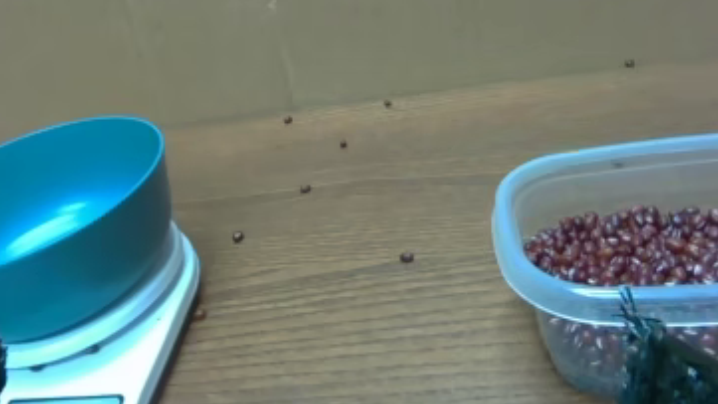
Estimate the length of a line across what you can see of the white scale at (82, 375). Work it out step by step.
True size ≈ 7.0 cm
Edges: (38, 340), (158, 389)
Size in pixels = √((158 - 38)² + (389 - 340)²) = 130 px
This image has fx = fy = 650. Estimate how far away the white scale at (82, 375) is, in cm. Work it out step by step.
Distance from the camera = focal length · true size / size in pixels = 650 · 7.0 / 130 = 35.0 cm
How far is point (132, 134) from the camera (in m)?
0.43
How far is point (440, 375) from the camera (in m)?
0.32
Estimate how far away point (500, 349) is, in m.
0.33
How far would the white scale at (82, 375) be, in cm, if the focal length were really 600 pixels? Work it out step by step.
Distance from the camera = focal length · true size / size in pixels = 600 · 7.0 / 130 = 32.3 cm
